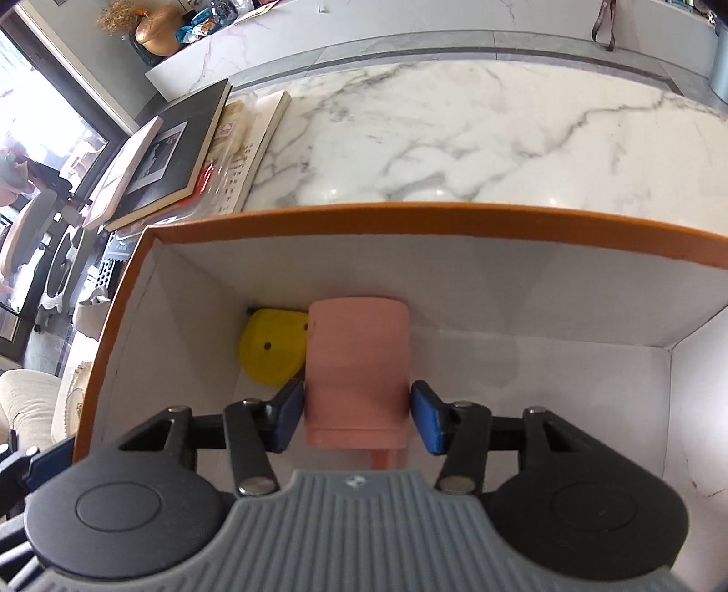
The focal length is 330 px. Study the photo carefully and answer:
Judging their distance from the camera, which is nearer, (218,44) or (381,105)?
(381,105)

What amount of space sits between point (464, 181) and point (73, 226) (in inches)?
70.48

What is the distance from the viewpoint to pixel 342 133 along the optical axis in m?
0.31

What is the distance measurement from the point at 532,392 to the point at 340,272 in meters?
0.12

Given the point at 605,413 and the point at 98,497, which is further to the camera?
the point at 605,413

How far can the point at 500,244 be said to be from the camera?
3.98 inches

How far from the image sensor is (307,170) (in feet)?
1.01

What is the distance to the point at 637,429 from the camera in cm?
13.9

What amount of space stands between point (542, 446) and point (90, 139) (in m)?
2.99

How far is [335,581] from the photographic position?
0.118 ft

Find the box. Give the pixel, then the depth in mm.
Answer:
(409, 218), 99 mm

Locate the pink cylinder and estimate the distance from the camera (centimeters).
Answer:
[357,359], 13.5 centimeters

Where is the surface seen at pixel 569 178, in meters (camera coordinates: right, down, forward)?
(0.167, -0.102, 0.219)

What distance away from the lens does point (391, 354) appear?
13.6cm

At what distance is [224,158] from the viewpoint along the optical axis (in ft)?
1.02

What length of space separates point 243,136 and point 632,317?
1.280 feet

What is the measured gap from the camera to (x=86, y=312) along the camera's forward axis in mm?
258

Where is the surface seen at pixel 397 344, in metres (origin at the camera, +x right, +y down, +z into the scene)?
(0.016, 0.015, 0.138)

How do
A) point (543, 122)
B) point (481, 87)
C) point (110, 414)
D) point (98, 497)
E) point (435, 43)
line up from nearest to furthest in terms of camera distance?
point (98, 497) < point (110, 414) < point (543, 122) < point (481, 87) < point (435, 43)
